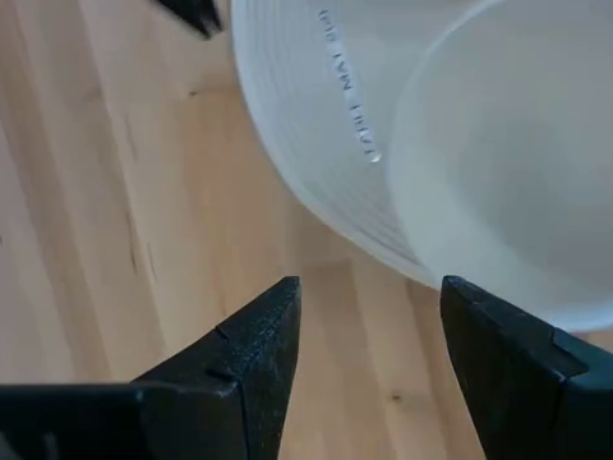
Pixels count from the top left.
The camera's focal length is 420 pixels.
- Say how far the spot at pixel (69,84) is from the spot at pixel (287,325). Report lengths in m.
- My estimate is 0.277 m.
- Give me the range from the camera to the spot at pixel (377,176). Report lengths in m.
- The spot at pixel (377,176) sits about 0.252 m away.
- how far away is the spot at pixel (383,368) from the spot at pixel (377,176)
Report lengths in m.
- I get 0.121 m.
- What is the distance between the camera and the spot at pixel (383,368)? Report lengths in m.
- That's 0.260 m.
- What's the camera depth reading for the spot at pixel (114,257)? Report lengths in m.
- Estimated at 0.289 m.
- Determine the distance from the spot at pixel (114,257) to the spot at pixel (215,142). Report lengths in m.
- Around 0.104 m.
